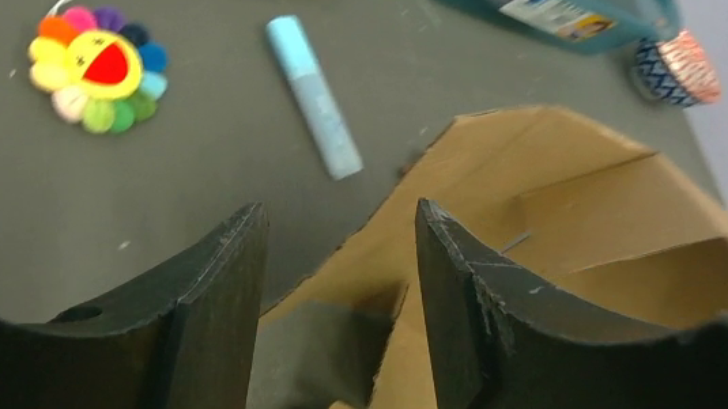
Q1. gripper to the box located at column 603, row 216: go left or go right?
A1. right

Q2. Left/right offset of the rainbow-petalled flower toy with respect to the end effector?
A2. 0.127 metres left

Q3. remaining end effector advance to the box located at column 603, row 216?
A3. 0.038 metres

